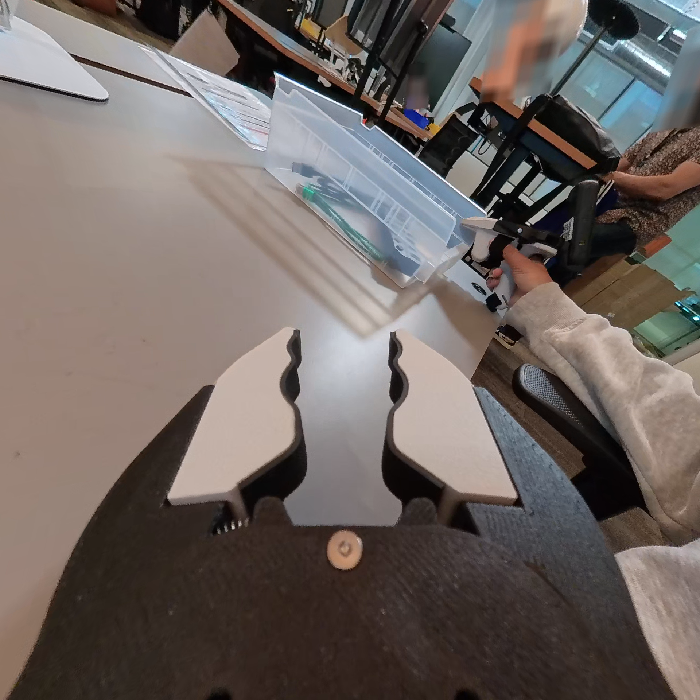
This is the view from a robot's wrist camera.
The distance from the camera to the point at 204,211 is 27.7 centimeters.
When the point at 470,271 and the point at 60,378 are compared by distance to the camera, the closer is the point at 60,378.
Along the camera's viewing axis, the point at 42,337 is 14.4 centimeters out.
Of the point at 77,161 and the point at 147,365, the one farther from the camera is the point at 77,161.
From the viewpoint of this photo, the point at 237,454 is 7.1 centimeters away.
